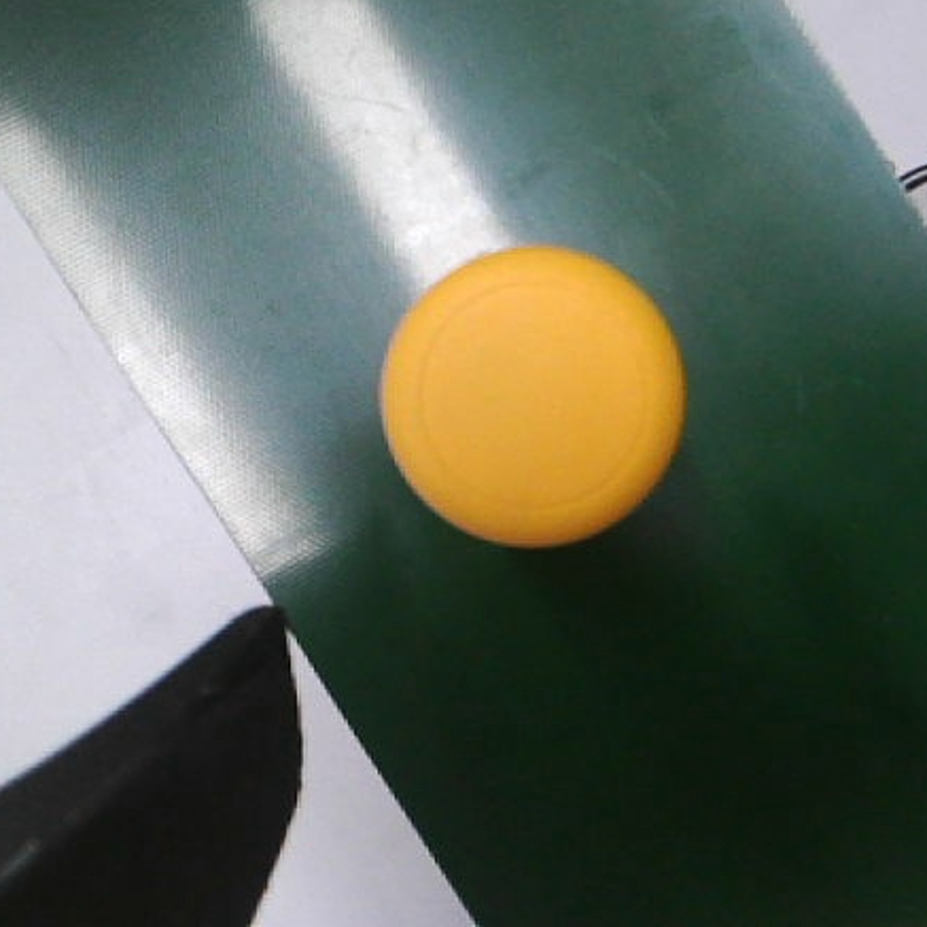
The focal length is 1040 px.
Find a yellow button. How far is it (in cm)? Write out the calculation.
Position in the image: (531, 397)
Edges: (410, 480), (659, 314)
Apparent span = √((659 - 410)² + (480 - 314)²) = 299 px
Actual span ≈ 3.5 cm
Distance = focal length × actual span / apparent span = 1040 × 3.5 / 299 = 12.2 cm
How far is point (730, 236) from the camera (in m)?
0.209
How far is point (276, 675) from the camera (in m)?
0.108
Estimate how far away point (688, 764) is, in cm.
20.6
